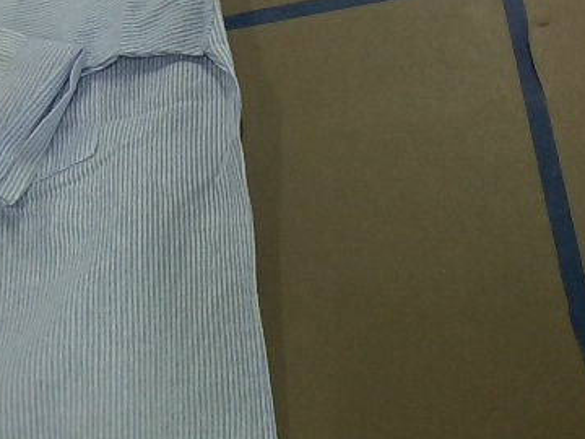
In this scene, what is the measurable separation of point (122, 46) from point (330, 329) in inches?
7.74

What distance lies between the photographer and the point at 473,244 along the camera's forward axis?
0.336m

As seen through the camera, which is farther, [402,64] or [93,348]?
[402,64]

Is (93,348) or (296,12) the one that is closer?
(93,348)

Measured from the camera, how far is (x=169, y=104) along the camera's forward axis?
1.304ft

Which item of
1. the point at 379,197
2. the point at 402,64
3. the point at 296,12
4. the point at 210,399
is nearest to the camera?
the point at 210,399

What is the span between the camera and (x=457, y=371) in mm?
316

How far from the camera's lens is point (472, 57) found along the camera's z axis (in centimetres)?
37.4

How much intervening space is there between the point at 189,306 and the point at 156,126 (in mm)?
101

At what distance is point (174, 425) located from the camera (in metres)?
0.330

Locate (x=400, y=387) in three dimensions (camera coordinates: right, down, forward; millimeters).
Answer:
(46, 72, 318)

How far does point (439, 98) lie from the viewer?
36.9cm

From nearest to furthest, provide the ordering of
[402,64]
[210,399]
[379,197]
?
1. [210,399]
2. [379,197]
3. [402,64]

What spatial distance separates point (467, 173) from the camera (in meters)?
0.350

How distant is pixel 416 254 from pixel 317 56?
12.2 cm

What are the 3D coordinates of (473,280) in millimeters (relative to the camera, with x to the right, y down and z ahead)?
(80, 27, 330)

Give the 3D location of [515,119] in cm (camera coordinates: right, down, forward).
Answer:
(10.6, -4.8, 35.6)

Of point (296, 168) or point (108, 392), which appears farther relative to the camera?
point (296, 168)

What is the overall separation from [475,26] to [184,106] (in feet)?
0.506

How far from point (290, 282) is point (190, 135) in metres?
0.097

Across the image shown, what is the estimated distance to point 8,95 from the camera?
413 millimetres

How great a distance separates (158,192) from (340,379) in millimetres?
132

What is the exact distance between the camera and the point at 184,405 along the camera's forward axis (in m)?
0.333
